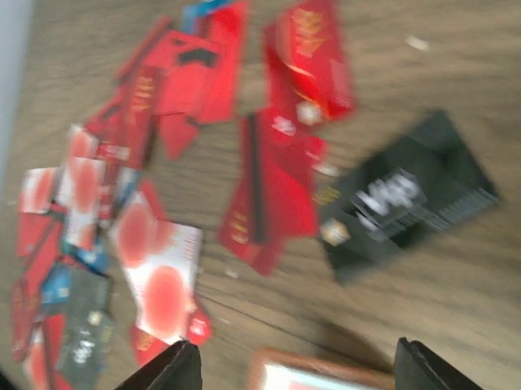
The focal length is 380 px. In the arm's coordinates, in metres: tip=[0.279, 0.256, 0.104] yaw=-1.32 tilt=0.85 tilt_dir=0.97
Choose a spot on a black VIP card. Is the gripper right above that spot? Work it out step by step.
Black VIP card: pixel (423, 184)
Going straight down, the gripper lands at: (417, 333)
Offset right in the image ≈ 0.007 m
Offset up in the image ≈ 0.067 m
Image right, in the arm's axes = (cos(yaw), sin(yaw)) = (cos(-1.32), sin(-1.32)) = (0.248, -0.969)
Image up, in the arm's axes = (-sin(yaw), cos(yaw)) = (0.969, 0.248)
Move = offset right × image right + offset up × image up = 0.007 × (0.248, -0.969) + 0.067 × (0.969, 0.248) = (0.067, 0.010) m
Target = tip + move = (0.279, 0.256) + (0.067, 0.010) = (0.346, 0.266) m
Length of the move = √(0.067² + 0.010²) = 0.068 m
Lined up (within 0.02 m)? 0.068 ≥ 0.02, so no
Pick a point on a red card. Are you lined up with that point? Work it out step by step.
Red card: pixel (226, 24)
Going straight down, the gripper lands at: (417, 333)
Offset right in the image ≈ -0.123 m
Offset up in the image ≈ 0.206 m
Image right, in the arm's axes = (cos(yaw), sin(yaw)) = (cos(-1.32), sin(-1.32)) = (0.248, -0.969)
Image up, in the arm's axes = (-sin(yaw), cos(yaw)) = (0.969, 0.248)
Move = offset right × image right + offset up × image up = -0.123 × (0.248, -0.969) + 0.206 × (0.969, 0.248) = (0.169, 0.170) m
Target = tip + move = (0.279, 0.256) + (0.169, 0.170) = (0.448, 0.426) m
Length of the move = √(0.169² + 0.170²) = 0.240 m
Lined up (within 0.02 m)? 0.240 ≥ 0.02, so no
